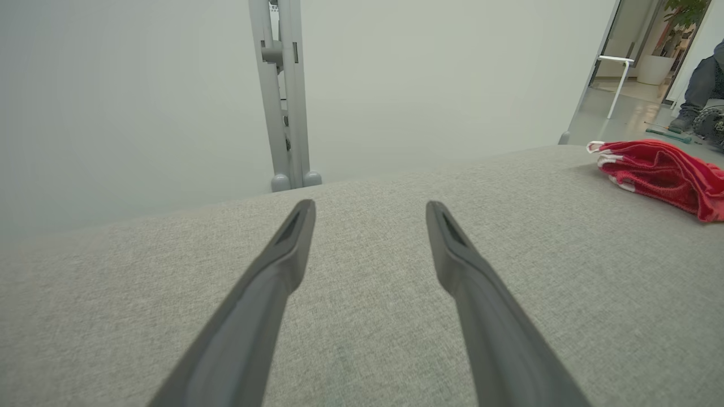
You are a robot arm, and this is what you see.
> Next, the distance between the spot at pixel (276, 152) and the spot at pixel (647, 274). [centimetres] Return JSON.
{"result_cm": 57.0}
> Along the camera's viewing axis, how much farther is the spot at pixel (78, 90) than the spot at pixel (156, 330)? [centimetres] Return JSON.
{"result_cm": 25.2}
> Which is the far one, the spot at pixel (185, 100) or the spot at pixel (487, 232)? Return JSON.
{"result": "spot at pixel (185, 100)"}
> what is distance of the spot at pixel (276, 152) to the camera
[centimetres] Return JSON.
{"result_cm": 58.0}
